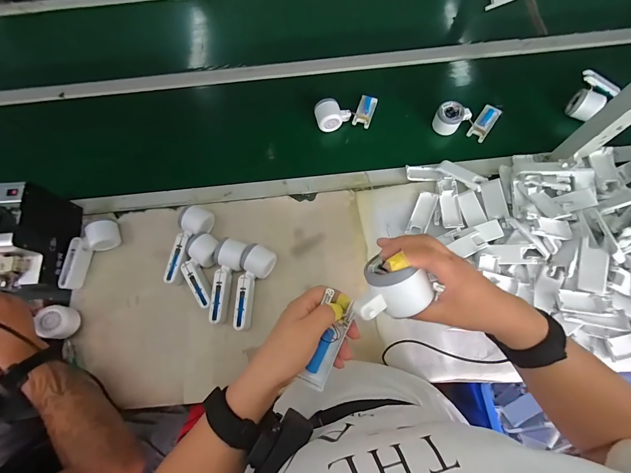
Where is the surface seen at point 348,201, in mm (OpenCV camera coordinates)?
(73, -76, 683)

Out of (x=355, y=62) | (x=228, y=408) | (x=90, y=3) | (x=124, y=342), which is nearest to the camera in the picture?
(x=228, y=408)

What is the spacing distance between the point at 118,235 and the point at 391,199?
58.7 centimetres

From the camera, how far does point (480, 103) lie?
28.71 inches

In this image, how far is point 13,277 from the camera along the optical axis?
572 mm

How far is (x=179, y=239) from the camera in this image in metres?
0.631

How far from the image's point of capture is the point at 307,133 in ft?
2.410

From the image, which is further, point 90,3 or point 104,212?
point 90,3

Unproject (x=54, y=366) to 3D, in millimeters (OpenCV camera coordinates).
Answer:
(-407, 204, 487)

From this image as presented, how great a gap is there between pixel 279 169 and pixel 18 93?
70.0 cm

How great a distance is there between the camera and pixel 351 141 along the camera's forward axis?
0.721 meters

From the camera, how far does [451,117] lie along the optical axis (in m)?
0.687

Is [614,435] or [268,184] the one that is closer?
[614,435]

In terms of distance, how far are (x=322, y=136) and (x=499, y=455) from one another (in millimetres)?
651

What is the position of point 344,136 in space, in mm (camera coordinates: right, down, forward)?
(67, -232, 725)

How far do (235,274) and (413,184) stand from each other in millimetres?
424

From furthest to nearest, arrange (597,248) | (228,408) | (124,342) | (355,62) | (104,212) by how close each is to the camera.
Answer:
1. (355,62)
2. (104,212)
3. (124,342)
4. (597,248)
5. (228,408)

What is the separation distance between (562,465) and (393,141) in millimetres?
628

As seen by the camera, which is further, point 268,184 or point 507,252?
point 268,184

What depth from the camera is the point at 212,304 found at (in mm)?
591

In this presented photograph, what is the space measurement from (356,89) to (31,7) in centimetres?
97.0

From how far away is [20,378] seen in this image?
1.608 feet

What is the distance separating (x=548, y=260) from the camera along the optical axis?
0.592 meters
